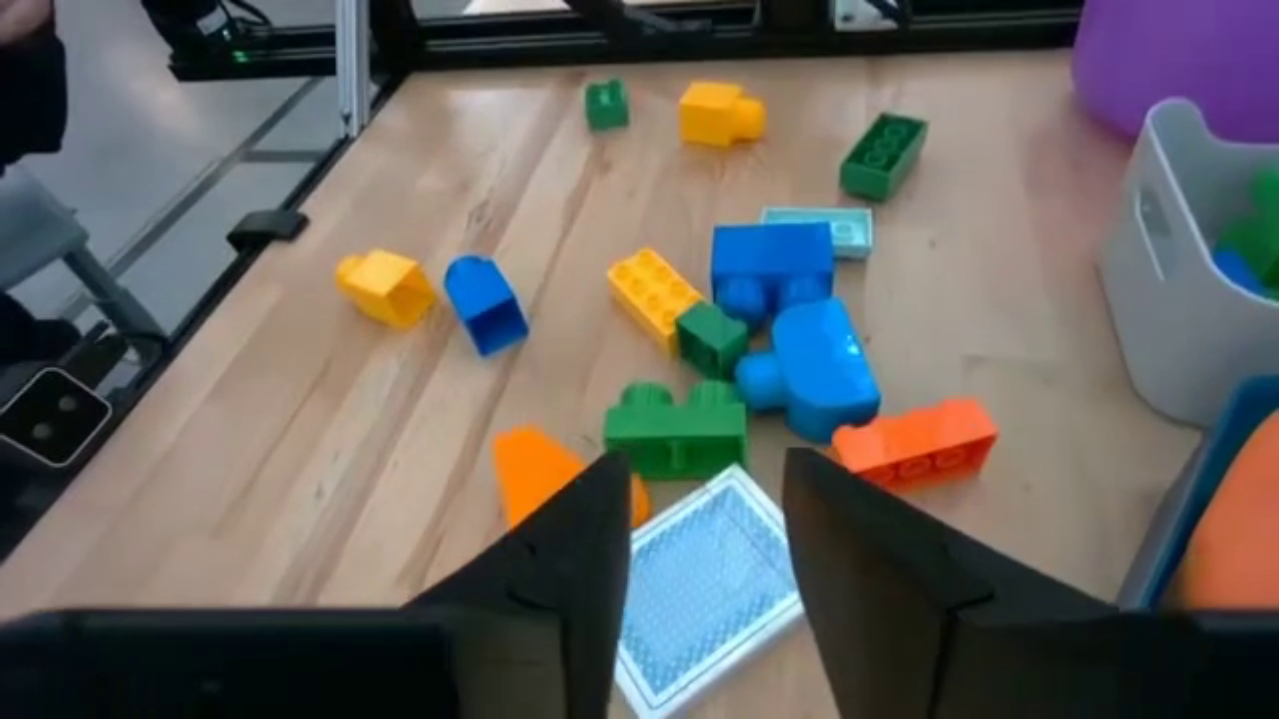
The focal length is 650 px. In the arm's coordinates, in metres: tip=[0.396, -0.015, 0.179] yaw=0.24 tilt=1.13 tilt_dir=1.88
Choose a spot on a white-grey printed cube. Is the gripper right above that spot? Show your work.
White-grey printed cube: pixel (702, 580)
Going straight down, the gripper lands: below the image
Error right in the image ≈ -0.008 m
Error up in the image ≈ 0.052 m
Image right, in the arm's axes = (cos(yaw), sin(yaw)) = (cos(0.24), sin(0.24)) = (0.971, 0.238)
Image up, in the arm's axes = (-sin(yaw), cos(yaw)) = (-0.238, 0.971)
Move = error right × image right + error up × image up = -0.008 × (0.971, 0.238) + 0.052 × (-0.238, 0.971) = (-0.020, 0.049) m
Target = tip + move = (0.396, -0.015) + (-0.020, 0.049) = (0.376, 0.034) m
Length of the move = √((-0.020)² + 0.049²) = 0.053 m
Lined up (within 0.02 m)? 0.053 ≥ 0.02, so no
